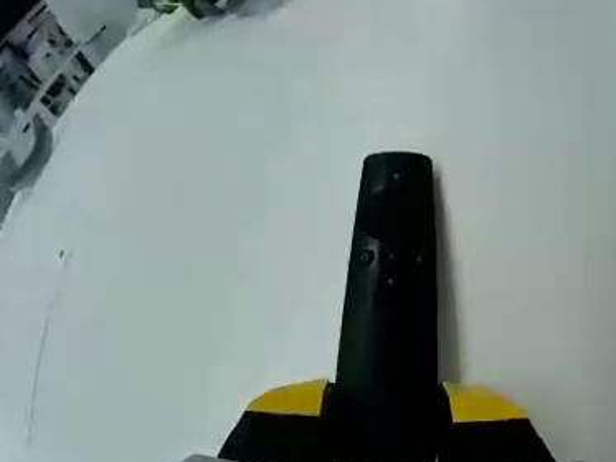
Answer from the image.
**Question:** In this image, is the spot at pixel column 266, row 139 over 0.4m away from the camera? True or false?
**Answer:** false

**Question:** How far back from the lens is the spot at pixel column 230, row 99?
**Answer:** about 0.309m

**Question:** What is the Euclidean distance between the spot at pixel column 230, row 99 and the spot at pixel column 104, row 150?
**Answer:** about 0.225m

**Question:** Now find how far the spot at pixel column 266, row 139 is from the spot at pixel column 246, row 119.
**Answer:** about 0.040m

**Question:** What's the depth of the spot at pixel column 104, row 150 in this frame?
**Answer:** about 0.405m

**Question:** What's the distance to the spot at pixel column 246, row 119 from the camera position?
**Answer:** about 0.279m

